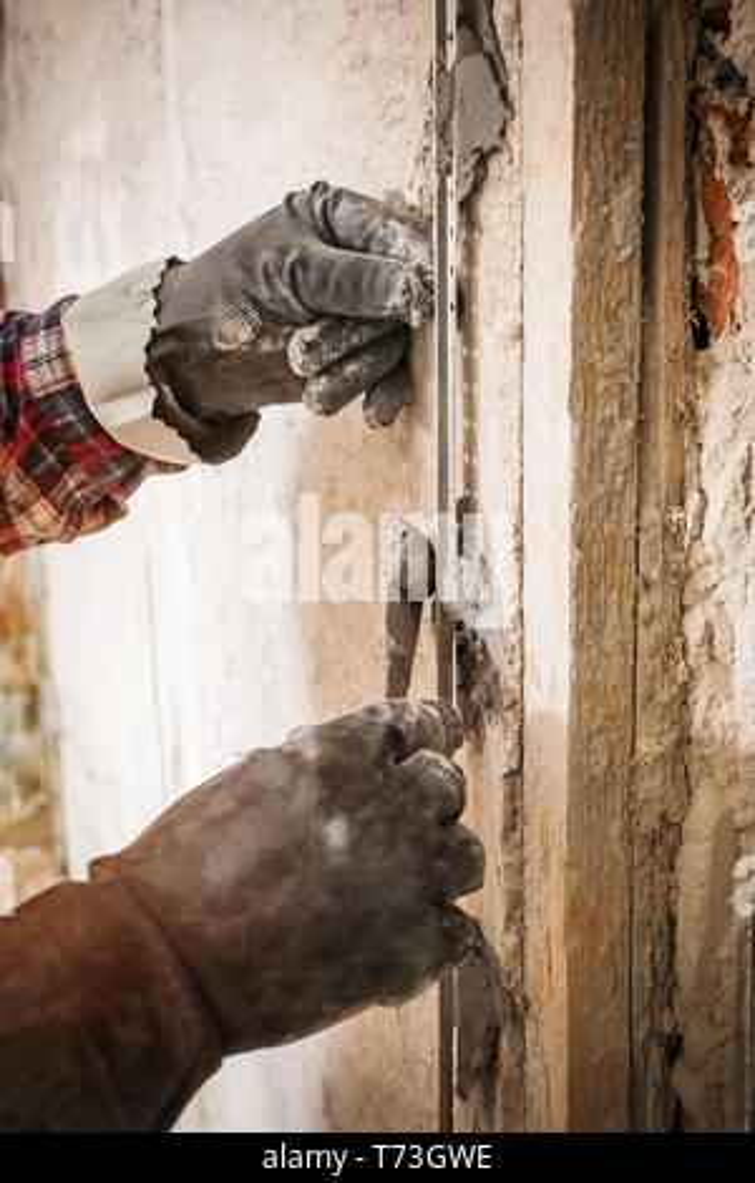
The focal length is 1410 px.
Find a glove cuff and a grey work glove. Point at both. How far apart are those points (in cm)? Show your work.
Glove cuff: pixel (124, 361), depth ~ 71.5 cm
Grey work glove: pixel (313, 872), depth ~ 58.6 cm
Offset in the image plane ~ 25.4 cm
Depth offset = 71.5 - 58.6 = 12.9 cm
Straight-line distance = sqrt(offset in the image plane**2 + depth offset**2) = sqrt(25.4**2 + 12.9**2) = 28.5 cm
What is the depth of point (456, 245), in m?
0.63
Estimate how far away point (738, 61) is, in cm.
57.6
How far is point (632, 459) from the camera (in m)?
0.61
